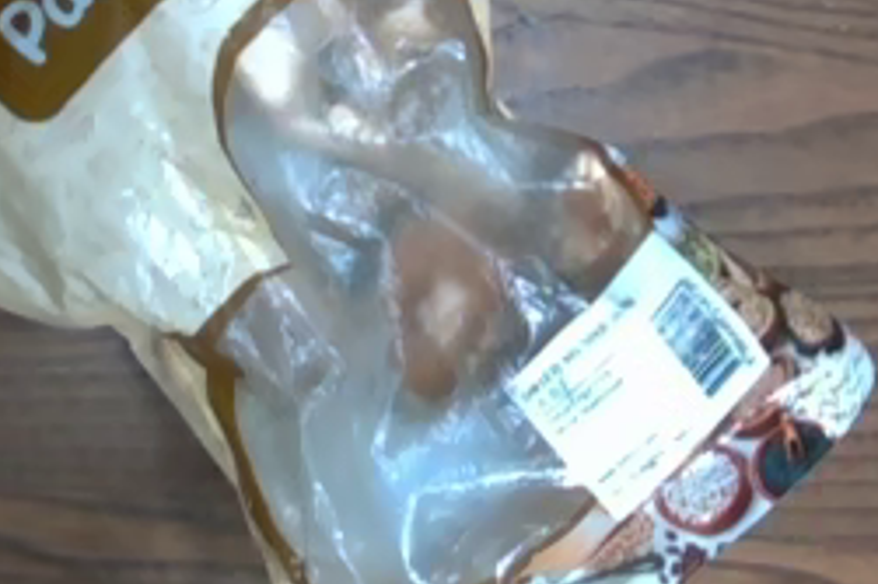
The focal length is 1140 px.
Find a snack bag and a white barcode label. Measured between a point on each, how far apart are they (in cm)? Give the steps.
Snack bag: pixel (103, 96), depth ~ 19.9 cm
White barcode label: pixel (641, 375), depth ~ 23.2 cm
Offset across the image ~ 11.5 cm
Depth offset = 23.2 - 19.9 = 3.3 cm
Total distance = sqrt(offset across the image**2 + depth offset**2) = sqrt(11.5**2 + 3.3**2) = 12.0 cm
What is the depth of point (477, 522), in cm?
23.0
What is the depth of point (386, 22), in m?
0.228
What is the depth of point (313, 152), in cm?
22.6
